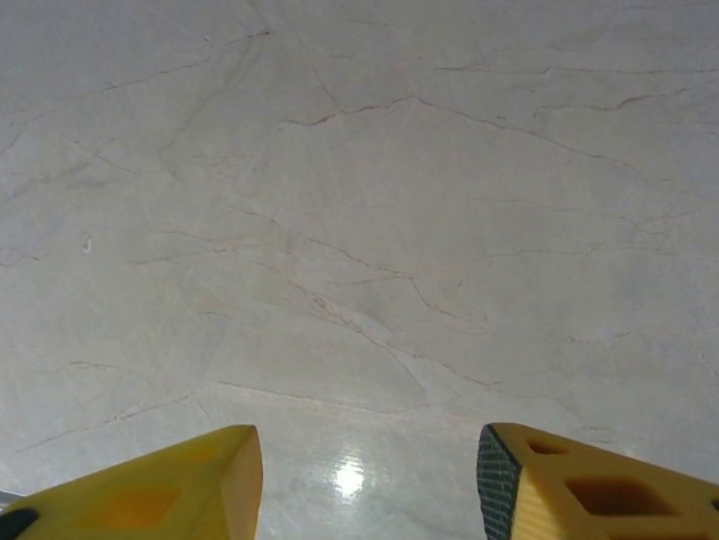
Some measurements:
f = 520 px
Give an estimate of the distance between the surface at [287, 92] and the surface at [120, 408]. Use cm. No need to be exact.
Approximately 21 cm.
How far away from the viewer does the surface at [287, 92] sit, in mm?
Approximately 261 mm.
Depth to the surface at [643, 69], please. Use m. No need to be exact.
Approximately 0.22 m.
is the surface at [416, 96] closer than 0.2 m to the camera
Nope.
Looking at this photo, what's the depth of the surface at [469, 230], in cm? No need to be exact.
Approximately 24 cm.
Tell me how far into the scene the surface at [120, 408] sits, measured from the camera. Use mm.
Approximately 309 mm.
